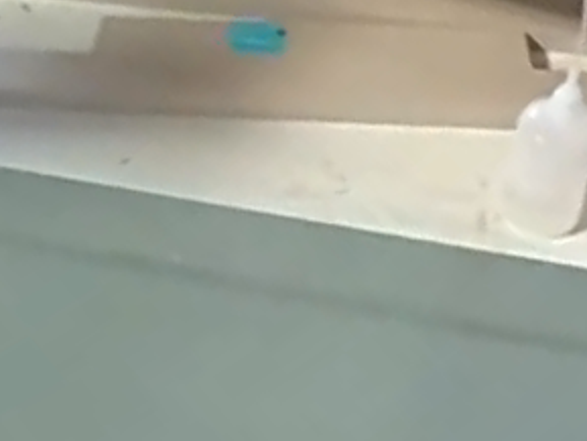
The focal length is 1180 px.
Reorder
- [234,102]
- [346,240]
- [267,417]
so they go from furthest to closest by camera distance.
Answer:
[234,102], [346,240], [267,417]

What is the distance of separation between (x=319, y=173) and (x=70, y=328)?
9.03 inches

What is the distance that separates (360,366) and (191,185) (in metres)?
0.195

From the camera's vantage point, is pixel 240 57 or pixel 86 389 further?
pixel 240 57

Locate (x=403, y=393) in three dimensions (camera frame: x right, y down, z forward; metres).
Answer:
(0.058, 0.092, 0.630)

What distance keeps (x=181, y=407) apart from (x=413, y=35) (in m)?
0.400

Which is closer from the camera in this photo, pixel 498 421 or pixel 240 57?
pixel 498 421

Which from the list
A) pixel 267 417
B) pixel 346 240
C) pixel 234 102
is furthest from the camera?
pixel 234 102

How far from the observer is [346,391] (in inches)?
24.78

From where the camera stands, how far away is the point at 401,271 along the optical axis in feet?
2.361

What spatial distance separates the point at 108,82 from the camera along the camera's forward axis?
85.5 cm

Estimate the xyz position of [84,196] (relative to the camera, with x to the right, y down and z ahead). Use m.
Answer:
(-0.135, -0.016, 0.752)

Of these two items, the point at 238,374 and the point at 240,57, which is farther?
the point at 240,57

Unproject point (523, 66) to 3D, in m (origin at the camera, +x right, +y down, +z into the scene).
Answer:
(0.171, -0.115, 0.905)

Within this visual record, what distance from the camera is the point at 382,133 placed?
84.1 cm

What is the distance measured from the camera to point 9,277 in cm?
67.5

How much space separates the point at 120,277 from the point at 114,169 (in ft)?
0.410

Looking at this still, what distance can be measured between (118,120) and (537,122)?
284mm

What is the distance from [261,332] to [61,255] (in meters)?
0.131

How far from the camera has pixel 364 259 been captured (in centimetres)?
73.1

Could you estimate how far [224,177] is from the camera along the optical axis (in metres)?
0.783

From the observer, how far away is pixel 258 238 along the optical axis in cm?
73.6

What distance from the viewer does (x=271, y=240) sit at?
28.97 inches
